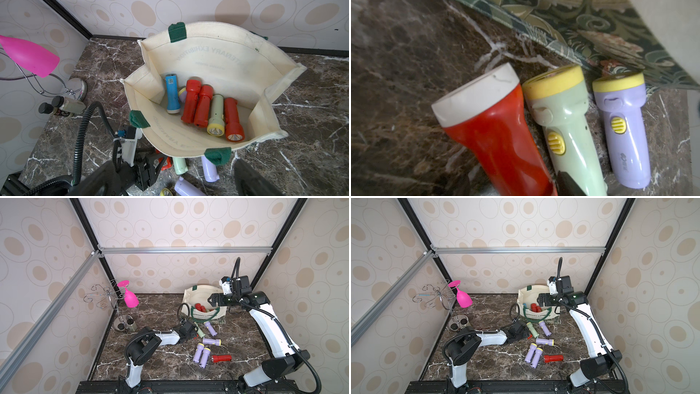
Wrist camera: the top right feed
In this picture, how far from the camera is the white-rimmed red flashlight at (498, 138)? In centimeters, please. No need to be exact. Number only.
Answer:
7
How do I reposition the tool tip sideways and up or down so it's aimed at the white-rimmed red flashlight at (498, 138)? In centimeters, please. No need to be exact. Number only. Count left and down as positive.
Answer:
1, -4
